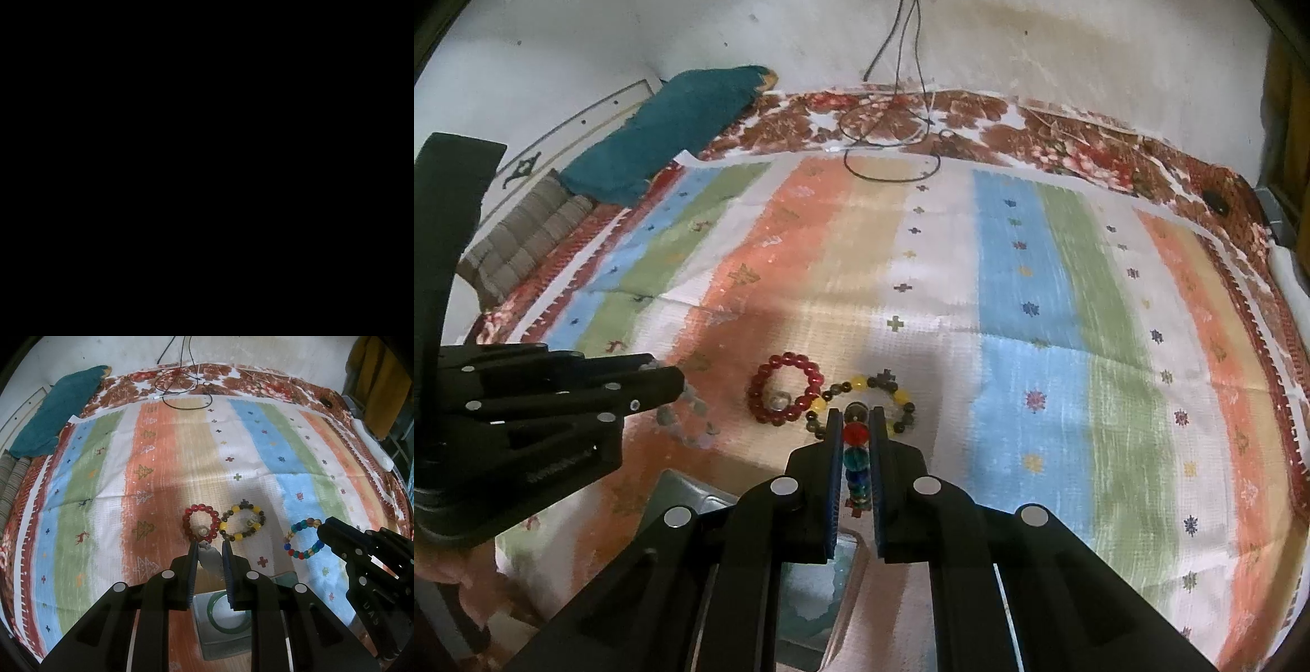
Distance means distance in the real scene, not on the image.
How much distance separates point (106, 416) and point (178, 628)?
2.115 ft

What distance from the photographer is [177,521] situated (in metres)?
0.26

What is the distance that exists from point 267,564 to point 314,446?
0.43m

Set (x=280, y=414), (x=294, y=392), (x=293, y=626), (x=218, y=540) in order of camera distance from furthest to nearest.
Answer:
(x=294, y=392), (x=280, y=414), (x=218, y=540), (x=293, y=626)

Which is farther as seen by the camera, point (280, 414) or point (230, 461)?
point (280, 414)

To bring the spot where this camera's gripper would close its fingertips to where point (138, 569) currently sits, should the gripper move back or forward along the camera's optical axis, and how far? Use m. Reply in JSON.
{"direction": "forward", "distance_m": 0.082}

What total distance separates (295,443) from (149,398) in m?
0.54

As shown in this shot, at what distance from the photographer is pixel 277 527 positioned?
0.888 feet

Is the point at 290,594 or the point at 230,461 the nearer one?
the point at 290,594

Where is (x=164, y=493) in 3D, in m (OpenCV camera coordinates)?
(-0.085, -0.024, 0.287)

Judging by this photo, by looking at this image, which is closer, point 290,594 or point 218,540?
point 290,594

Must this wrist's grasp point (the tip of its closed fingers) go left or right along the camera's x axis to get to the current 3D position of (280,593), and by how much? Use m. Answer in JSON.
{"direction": "right", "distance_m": 0.036}

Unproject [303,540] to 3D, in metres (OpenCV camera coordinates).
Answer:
(0.176, 0.064, 0.259)

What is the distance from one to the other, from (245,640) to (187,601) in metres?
0.20

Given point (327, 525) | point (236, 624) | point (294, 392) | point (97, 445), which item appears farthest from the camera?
point (294, 392)

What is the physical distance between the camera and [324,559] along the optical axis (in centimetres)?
24.2

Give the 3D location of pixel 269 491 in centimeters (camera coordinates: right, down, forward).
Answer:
(12.0, -3.2, 30.5)

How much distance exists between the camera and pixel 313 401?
61.0 centimetres

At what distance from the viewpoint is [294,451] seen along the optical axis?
0.38 metres

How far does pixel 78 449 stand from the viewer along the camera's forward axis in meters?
0.34

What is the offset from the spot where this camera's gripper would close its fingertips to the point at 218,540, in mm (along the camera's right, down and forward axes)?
(15, 21, 126)

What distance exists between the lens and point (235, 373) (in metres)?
0.59

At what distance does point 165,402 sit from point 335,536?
1.914ft

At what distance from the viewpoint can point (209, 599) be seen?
8.10 inches

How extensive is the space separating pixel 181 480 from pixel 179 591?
257mm

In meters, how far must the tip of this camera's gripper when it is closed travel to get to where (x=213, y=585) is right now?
0.12

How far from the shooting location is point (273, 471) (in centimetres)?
32.9
